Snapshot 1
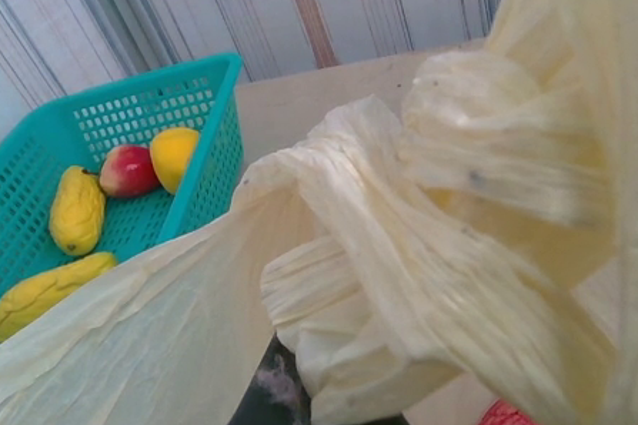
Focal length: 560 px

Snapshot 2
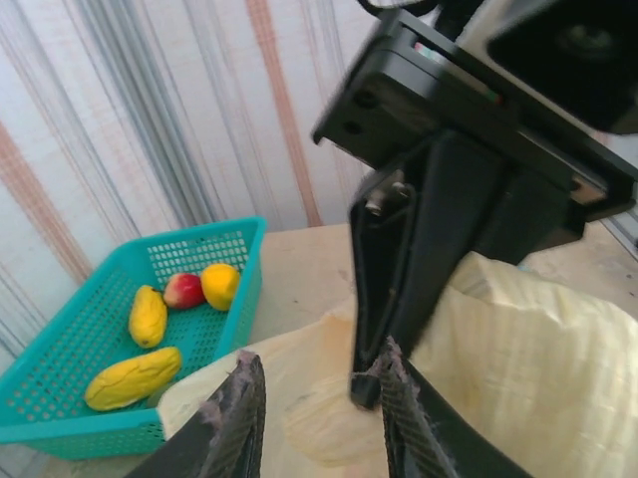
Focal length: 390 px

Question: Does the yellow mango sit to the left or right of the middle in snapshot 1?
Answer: left

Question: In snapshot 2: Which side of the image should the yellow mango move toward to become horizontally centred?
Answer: right

